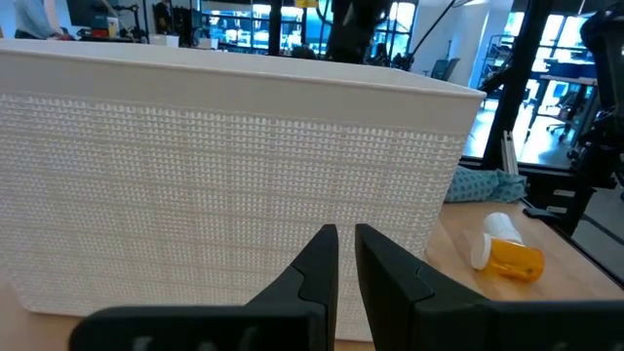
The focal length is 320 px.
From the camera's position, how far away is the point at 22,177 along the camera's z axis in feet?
0.59

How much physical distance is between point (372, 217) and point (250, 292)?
98 mm

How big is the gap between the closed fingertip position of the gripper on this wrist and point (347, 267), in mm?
89

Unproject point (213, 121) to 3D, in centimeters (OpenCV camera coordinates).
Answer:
(-5.1, -2.9, 15.7)

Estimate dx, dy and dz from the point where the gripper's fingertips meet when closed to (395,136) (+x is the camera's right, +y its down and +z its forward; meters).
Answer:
(0.029, -0.039, 0.044)

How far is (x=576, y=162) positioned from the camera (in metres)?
0.73

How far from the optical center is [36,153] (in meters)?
0.17

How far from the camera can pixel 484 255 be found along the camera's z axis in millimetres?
371

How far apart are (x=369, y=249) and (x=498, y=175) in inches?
24.73

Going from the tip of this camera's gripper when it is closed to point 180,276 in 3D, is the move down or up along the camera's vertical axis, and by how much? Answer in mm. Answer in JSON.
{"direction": "down", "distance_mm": 45}

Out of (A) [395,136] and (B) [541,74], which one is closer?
(A) [395,136]

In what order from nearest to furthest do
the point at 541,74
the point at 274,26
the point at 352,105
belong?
the point at 352,105 < the point at 274,26 < the point at 541,74

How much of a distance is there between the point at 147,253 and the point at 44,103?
10.0 cm

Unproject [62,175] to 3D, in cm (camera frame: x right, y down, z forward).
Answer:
(-14.3, -0.2, 17.7)

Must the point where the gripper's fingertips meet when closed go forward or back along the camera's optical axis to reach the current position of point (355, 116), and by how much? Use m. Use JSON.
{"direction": "forward", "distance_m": 0.041}

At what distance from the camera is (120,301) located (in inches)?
8.93

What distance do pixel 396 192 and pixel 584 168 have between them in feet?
2.55

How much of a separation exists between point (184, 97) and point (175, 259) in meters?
0.11

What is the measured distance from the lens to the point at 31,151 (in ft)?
0.56

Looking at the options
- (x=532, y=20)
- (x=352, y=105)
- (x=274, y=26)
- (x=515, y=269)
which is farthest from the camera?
(x=274, y=26)

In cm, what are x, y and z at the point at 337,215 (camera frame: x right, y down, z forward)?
(1.3, 2.1, 17.7)

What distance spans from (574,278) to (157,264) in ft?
1.54

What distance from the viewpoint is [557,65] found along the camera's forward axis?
376.8 cm

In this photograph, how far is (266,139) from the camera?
160mm

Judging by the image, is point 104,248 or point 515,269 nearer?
point 104,248

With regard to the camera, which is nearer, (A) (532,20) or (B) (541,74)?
(A) (532,20)

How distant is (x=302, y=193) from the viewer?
0.17 metres
